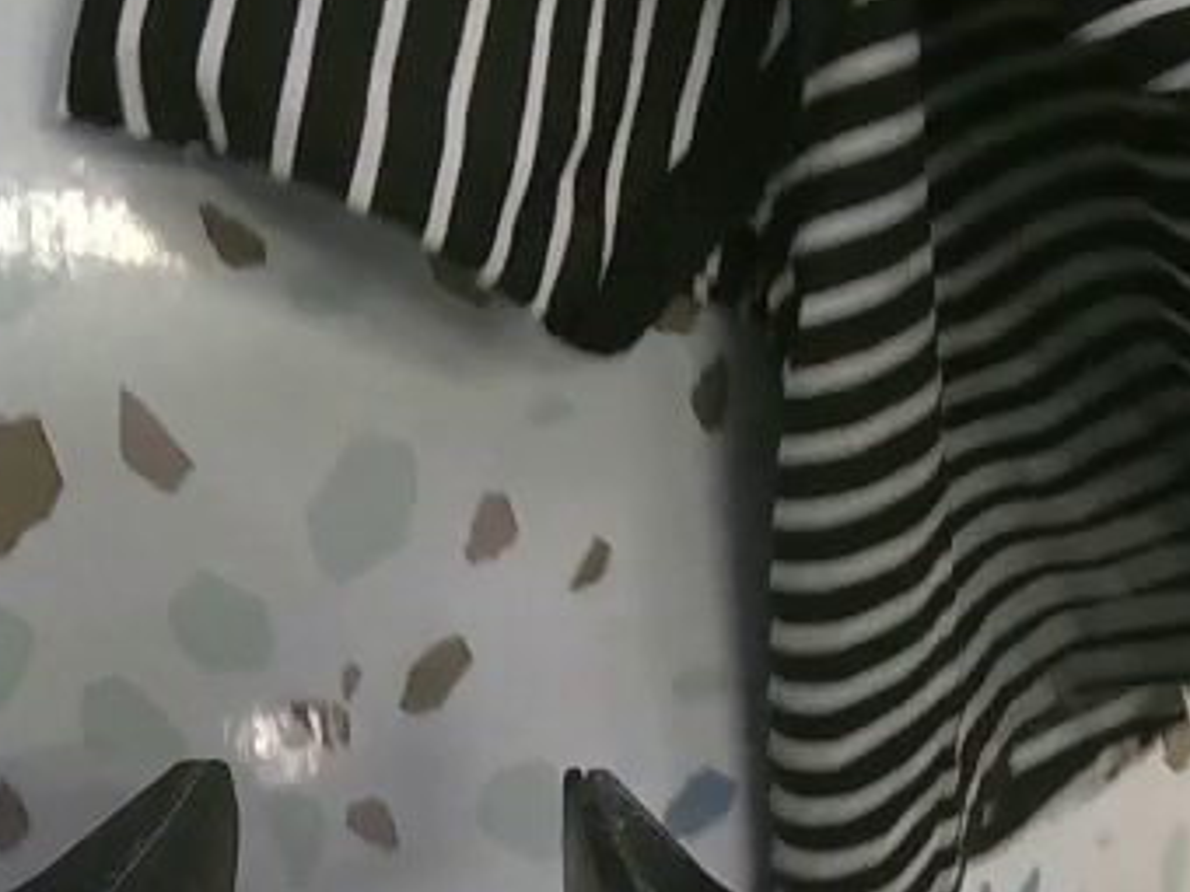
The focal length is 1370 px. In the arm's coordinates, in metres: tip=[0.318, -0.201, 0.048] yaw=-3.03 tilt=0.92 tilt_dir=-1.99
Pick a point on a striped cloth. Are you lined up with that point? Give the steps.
Striped cloth: at (1097, 71)
Where the gripper would land if it went straight down: (237, 733)
Gap right in the picture ~ 0.091 m
Gap up in the picture ~ 0.086 m
Picture right, in the arm's axes = (cos(yaw), sin(yaw)) = (cos(-3.03), sin(-3.03)) = (-0.994, -0.111)
Picture up, in the arm's axes = (-sin(yaw), cos(yaw)) = (0.111, -0.994)
Move = gap right * picture right + gap up * picture up = 0.091 * (-0.994, -0.111) + 0.086 * (0.111, -0.994) = (-0.081, -0.096) m
Goal = tip + move = (0.318, -0.201) + (-0.081, -0.096) = (0.237, -0.297) m
Length of the move = sqrt((-0.081)**2 + (-0.096)**2) = 0.126 m
Lined up (within 0.02 m)? 0.126 >= 0.02, so no
